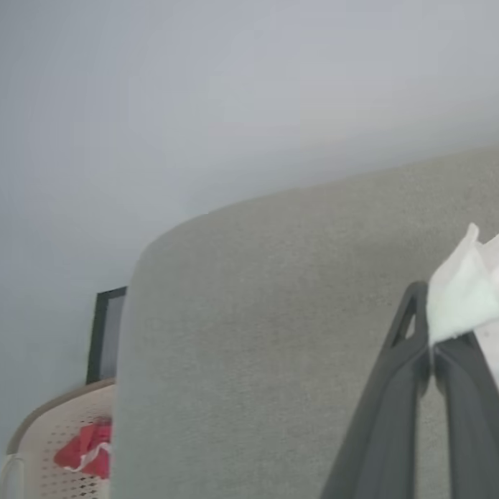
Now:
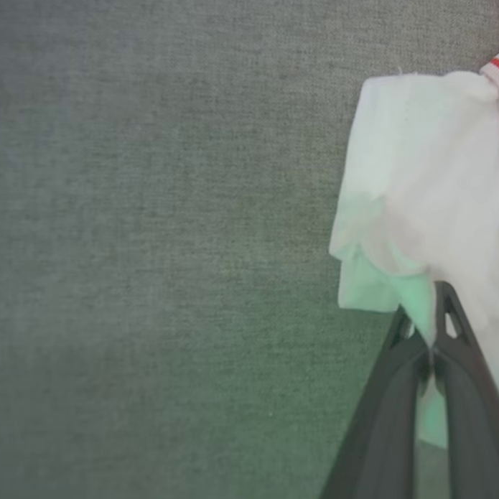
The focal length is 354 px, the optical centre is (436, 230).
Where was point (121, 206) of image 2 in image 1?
out of view
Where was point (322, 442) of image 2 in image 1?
out of view
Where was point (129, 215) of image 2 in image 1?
out of view
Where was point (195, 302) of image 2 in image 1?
out of view
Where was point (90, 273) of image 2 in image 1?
out of view
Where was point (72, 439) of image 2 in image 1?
out of view
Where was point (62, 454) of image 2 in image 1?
out of view
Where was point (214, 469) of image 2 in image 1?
out of view
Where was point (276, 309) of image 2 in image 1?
out of view
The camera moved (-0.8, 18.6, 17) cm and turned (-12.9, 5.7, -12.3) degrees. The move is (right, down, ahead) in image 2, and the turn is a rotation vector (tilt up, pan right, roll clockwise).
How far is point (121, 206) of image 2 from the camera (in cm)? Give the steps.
In image 1: out of view, so can't triangulate
Depth ≈ 11.6 cm
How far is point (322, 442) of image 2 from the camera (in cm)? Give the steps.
In image 1: out of view, so can't triangulate
Depth ≈ 12.2 cm
